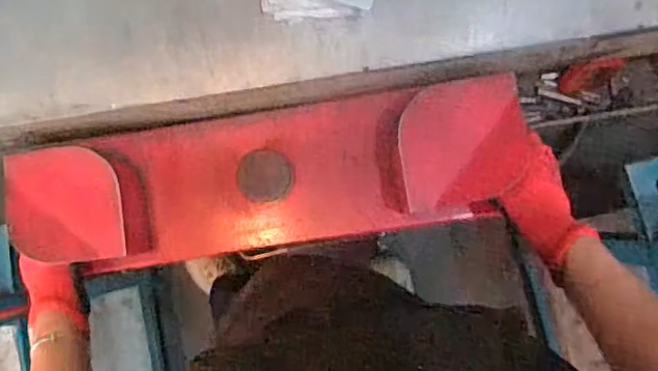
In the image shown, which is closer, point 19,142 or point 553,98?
point 19,142

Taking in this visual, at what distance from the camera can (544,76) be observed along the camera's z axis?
84.2 cm

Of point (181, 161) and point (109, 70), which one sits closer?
point (109, 70)

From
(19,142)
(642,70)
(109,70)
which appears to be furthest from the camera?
(642,70)

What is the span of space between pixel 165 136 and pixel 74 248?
163 mm

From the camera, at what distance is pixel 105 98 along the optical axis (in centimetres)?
58.1

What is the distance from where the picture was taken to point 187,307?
1.372 meters

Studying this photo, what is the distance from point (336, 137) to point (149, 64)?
21.9cm

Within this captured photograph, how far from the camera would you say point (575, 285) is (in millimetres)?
527

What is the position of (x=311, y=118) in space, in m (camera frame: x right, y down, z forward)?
(-0.021, -0.076, 0.679)

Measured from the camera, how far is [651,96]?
2.761ft

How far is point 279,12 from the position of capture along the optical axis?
571 millimetres

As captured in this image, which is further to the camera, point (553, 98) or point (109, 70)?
point (553, 98)

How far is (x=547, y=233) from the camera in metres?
0.558

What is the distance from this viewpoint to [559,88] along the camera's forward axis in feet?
2.765

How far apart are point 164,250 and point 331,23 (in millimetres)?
310

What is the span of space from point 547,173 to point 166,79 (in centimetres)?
38.1

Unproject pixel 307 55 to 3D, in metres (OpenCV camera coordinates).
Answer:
(-0.022, -0.125, 0.578)

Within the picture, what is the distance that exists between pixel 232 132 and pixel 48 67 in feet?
0.672

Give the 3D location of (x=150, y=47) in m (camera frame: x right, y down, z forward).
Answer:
(-0.178, -0.138, 0.586)

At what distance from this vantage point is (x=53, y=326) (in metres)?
0.549

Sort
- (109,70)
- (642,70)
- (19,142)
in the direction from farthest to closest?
(642,70), (19,142), (109,70)

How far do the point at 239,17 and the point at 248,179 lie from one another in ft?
0.602
